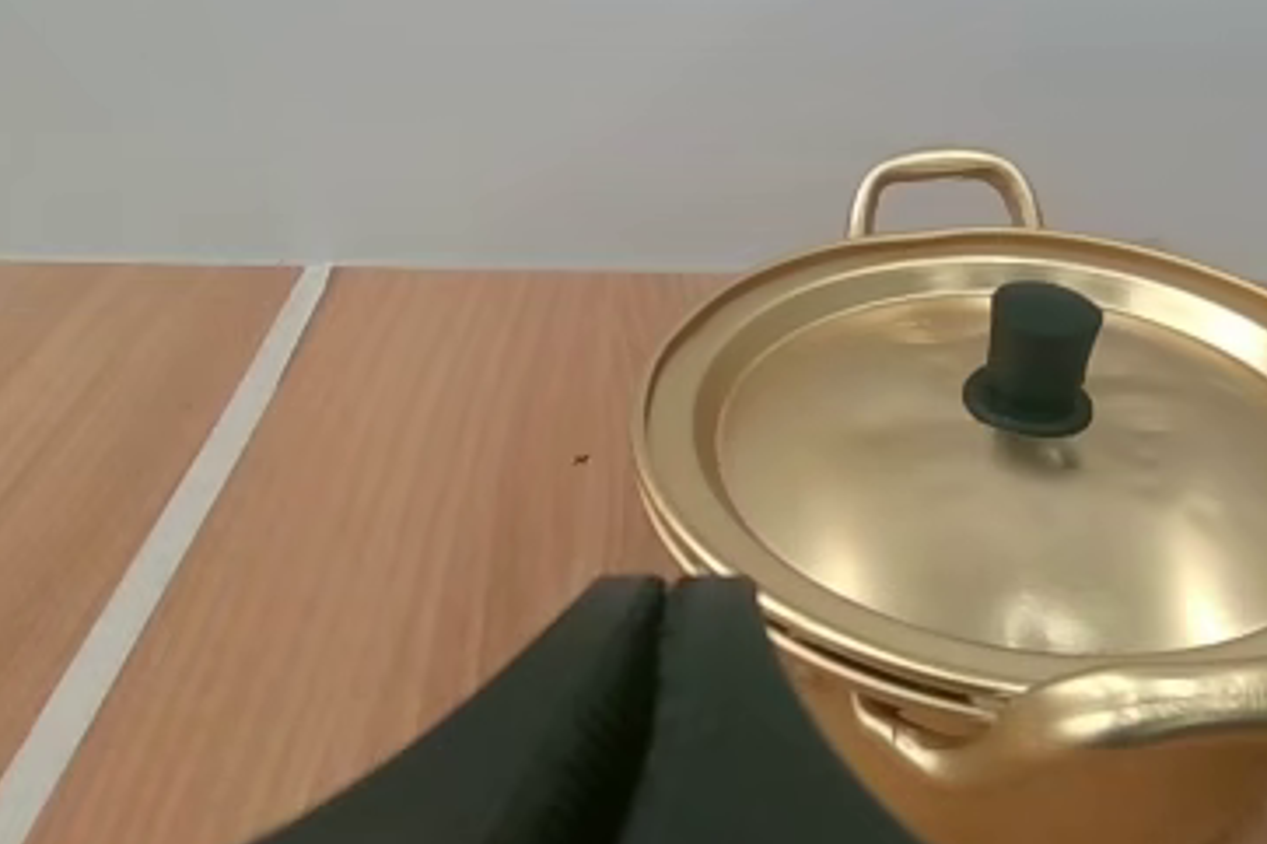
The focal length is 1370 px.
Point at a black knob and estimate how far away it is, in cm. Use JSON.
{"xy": [1048, 327], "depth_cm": 27.4}
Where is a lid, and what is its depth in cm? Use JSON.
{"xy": [1016, 457], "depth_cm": 27.2}
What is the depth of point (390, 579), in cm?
34.5
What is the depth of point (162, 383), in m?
0.42
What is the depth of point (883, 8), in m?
0.45
